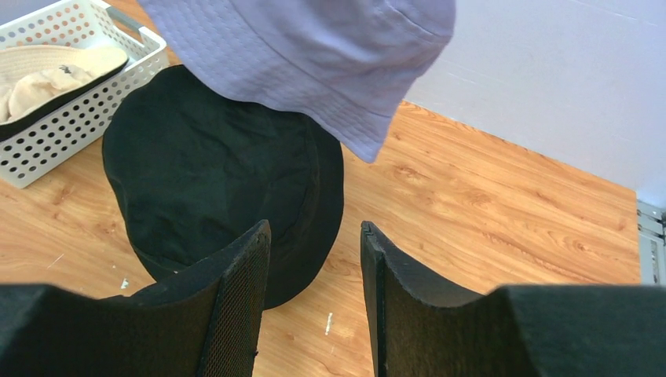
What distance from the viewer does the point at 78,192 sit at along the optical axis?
1.526 ft

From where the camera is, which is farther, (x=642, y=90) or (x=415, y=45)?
(x=642, y=90)

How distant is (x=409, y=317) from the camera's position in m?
0.06

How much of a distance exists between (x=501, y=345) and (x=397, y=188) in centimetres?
48.6

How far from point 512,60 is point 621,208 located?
0.994 feet

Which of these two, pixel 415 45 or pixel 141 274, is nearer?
pixel 415 45

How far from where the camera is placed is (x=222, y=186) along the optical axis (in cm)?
23.2

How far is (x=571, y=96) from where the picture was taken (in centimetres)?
48.4

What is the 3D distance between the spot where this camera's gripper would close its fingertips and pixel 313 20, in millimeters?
120

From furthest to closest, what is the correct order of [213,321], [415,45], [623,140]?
[623,140], [415,45], [213,321]

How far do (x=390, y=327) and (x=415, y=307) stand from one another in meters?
0.02

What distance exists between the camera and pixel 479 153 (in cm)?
56.7

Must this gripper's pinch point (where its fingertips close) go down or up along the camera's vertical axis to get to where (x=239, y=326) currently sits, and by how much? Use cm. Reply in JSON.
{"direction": "down", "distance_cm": 2.1}

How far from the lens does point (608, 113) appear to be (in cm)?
48.2

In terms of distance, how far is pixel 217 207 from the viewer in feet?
0.75

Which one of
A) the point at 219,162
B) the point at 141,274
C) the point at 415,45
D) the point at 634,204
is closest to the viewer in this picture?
the point at 415,45

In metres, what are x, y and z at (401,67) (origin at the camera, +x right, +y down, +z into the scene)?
(0.046, -0.075, 0.214)

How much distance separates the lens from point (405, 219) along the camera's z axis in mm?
490

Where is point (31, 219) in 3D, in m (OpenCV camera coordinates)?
(-0.392, 0.043, 0.439)

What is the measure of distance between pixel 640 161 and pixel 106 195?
2.605 ft

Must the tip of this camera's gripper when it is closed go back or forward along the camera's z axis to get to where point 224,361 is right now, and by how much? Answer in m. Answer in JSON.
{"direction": "back", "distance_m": 0.064}

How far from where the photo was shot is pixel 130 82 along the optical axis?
501 millimetres

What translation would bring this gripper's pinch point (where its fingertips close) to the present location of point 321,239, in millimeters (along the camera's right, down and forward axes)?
(-3, 37, 212)

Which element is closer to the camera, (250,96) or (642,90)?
(250,96)

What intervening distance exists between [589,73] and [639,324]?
55.3cm

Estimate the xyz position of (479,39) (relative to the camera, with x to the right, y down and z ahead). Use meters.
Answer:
(0.214, -0.210, 0.478)

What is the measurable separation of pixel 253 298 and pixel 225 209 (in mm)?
127
